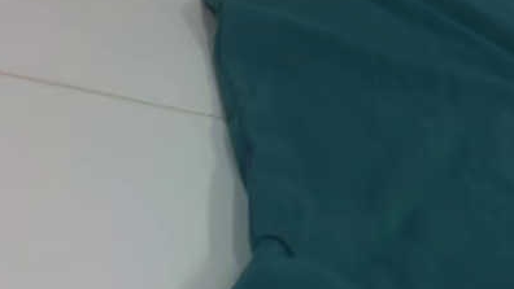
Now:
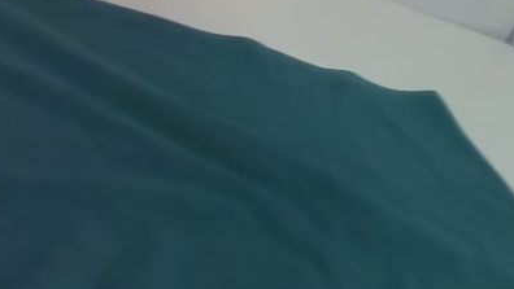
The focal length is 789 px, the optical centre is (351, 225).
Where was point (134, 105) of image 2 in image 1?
[461, 16]
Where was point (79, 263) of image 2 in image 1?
[449, 127]
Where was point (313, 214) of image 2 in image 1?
out of view
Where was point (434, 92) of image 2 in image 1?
out of view
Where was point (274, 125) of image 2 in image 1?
out of view
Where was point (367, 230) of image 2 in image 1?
out of view
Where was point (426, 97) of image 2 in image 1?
out of view
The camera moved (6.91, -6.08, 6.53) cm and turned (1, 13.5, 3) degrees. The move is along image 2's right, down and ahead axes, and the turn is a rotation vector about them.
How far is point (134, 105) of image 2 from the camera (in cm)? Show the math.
Match in image 1: (461, 16)
Lens distortion: small
Without the rotation = (461, 16) rotated by (-1, -13.5, -3) degrees = (263, 31)
Shift in x = 263 − 134 = 129 px
Pixels from centre = 263 − 351 = -88 px
Depth = (focal length × move right − pixels from centre × move ahead) ÷ shift = (789 × 6.91 − (-88) × 6.53) ÷ 129 = (5451.99 − (-574.64)) ÷ 129 = 6026.63 ÷ 129 = 46.7 cm
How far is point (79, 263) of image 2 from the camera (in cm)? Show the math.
Match in image 1: (449, 127)
Lens distortion: small
Without the rotation = (449, 127) rotated by (-1, -13.5, -3) degrees = (257, 141)
Shift in x = 257 − 79 = 178 px
Pixels from centre = 257 − 351 = -94 px
Depth = (focal length × move right − pixels from centre × move ahead) ÷ shift = (789 × 6.91 − (-94) × 6.53) ÷ 178 = (5451.99 − (-613.82)) ÷ 178 = 6065.81 ÷ 178 = 34.1 cm
